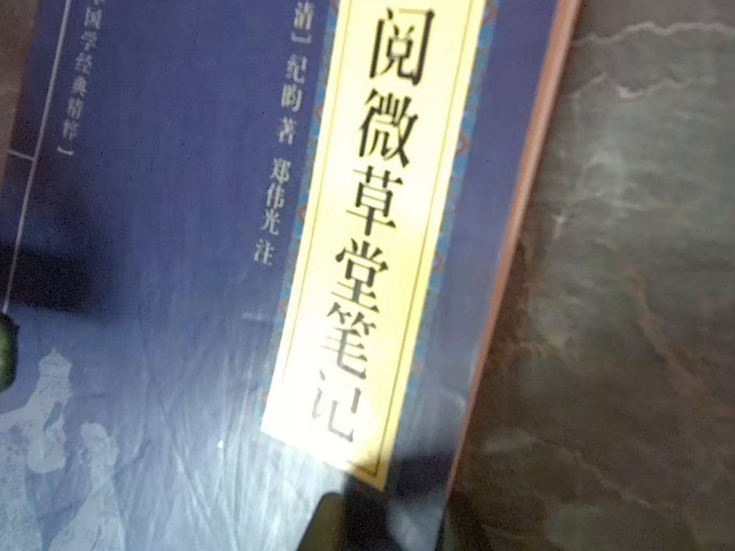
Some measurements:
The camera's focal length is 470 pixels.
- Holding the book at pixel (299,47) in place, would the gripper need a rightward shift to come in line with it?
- No.
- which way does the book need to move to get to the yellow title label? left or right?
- Right.
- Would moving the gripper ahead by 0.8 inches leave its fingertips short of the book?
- Yes.
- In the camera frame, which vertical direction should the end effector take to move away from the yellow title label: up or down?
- Down.
